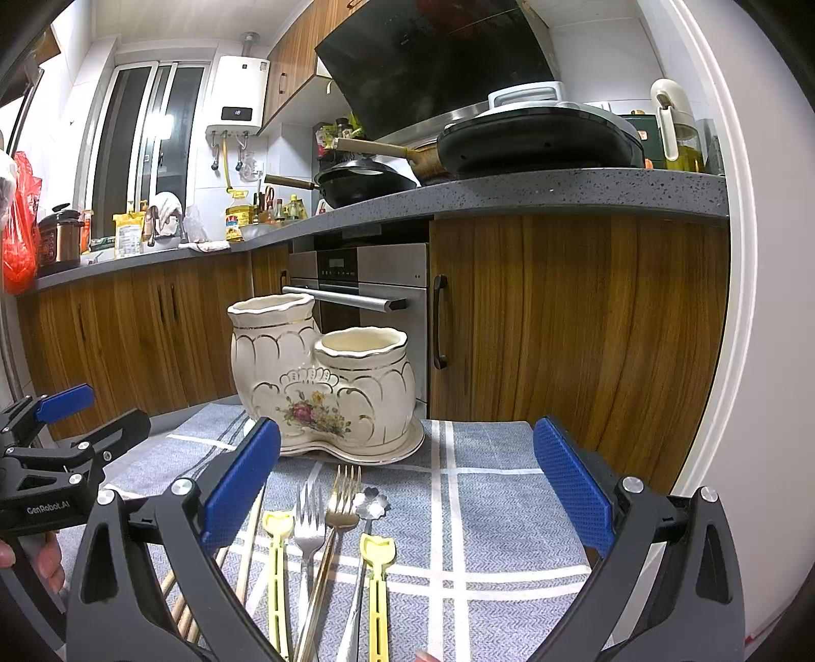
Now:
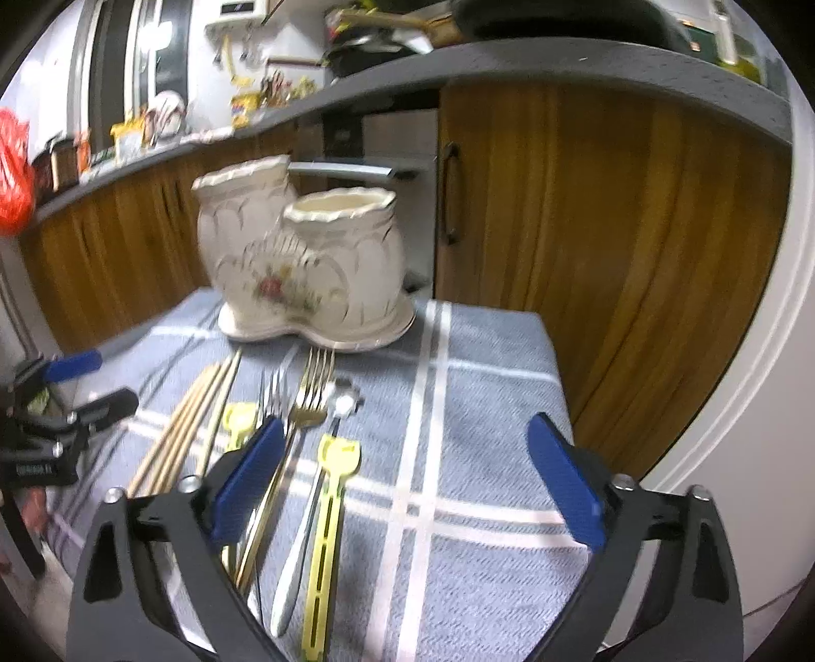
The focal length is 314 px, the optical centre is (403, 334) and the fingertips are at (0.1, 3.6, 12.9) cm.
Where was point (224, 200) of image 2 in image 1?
[261, 332]
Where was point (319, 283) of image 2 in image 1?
[349, 410]
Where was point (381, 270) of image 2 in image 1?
[399, 399]
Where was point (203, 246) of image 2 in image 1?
[236, 368]
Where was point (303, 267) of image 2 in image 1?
[336, 395]
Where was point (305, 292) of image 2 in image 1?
[335, 416]
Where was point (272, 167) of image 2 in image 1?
[303, 306]
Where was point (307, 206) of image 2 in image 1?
[333, 341]
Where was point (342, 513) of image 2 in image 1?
[388, 593]
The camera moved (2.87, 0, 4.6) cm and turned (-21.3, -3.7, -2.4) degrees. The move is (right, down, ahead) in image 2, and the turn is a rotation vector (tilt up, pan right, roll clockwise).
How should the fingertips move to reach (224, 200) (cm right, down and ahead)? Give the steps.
Match in image 1: (261, 332)
Lens distortion: too large to triangulate
Depth by eye ≈ 18.1 cm
Right of the camera ≈ -12.6 cm
Down from the camera ≈ -9.4 cm
Offset = (right, down, depth) - fingertips = (-12.6, -9.4, 18.1) - (0.1, 3.6, 12.9) = (-12.7, -13.0, 5.2) cm
Between the fingers? no
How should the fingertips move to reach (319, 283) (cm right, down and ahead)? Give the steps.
Match in image 1: (349, 410)
Lens distortion: small
Corrected for the turn = (349, 410) rotated by (21.3, 3.7, 2.4) degrees = (370, 290)
Parallax in x = 370 - 319 = 51 px
Pixels from centre = 370 - 403 = -33 px
Depth = (focal length × move right - pixels from centre × move ahead) / parallax = (314 × 2.87 - (-33) × 4.6) / 51 = (901.18 - (-151.8)) / 51 = 1052.98 / 51 = 20.6 cm
Right of the camera ≈ -5.7 cm
Down from the camera ≈ -3.4 cm
Offset = (right, down, depth) - fingertips = (-5.7, -3.4, 20.6) - (0.1, 3.6, 12.9) = (-5.8, -7.0, 7.7) cm
Between the fingers? no
